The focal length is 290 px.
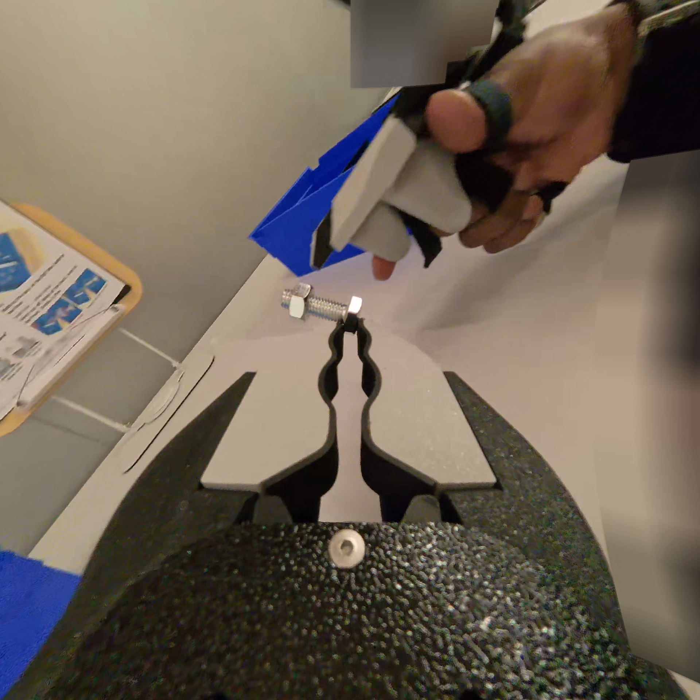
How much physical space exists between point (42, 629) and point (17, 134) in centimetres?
71.3

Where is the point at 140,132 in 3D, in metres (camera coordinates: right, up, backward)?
(-0.434, 0.452, -0.610)

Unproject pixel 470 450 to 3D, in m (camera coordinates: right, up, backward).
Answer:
(0.029, -0.025, -0.072)

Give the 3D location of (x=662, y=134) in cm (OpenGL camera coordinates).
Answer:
(17.3, 11.9, -16.2)

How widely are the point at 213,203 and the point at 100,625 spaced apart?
824 millimetres

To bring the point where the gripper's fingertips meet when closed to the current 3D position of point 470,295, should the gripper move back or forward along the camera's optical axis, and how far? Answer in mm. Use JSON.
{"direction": "forward", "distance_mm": 89}

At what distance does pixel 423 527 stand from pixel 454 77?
16.8 cm

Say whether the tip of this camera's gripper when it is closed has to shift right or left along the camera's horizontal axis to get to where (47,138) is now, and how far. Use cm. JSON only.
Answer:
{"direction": "left", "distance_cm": 53.3}

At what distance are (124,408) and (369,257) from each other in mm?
570

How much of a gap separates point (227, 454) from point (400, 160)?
124 millimetres

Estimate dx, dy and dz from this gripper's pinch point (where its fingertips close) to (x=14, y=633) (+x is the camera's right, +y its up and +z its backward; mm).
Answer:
(-243, -215, -69)

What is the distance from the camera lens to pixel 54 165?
52.3 cm

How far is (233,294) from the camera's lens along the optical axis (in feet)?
2.421

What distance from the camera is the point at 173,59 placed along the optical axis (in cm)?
65.1

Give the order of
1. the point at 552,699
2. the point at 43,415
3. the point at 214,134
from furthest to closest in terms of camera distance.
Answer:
the point at 214,134, the point at 43,415, the point at 552,699

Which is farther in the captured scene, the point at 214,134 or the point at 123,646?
the point at 214,134

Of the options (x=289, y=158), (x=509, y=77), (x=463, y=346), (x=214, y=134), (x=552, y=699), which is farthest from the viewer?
(x=289, y=158)

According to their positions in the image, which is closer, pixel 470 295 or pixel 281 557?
pixel 281 557

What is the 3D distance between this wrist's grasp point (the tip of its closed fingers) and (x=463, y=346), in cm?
10.1

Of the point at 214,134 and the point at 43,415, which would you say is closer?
the point at 43,415

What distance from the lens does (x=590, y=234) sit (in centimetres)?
19.9

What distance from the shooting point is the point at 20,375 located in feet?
1.474

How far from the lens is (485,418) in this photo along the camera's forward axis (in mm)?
82

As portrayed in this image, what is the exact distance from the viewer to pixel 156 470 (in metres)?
0.066

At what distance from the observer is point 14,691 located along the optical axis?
0.039 meters

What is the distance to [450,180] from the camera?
136mm

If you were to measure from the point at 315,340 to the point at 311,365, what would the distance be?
17 millimetres
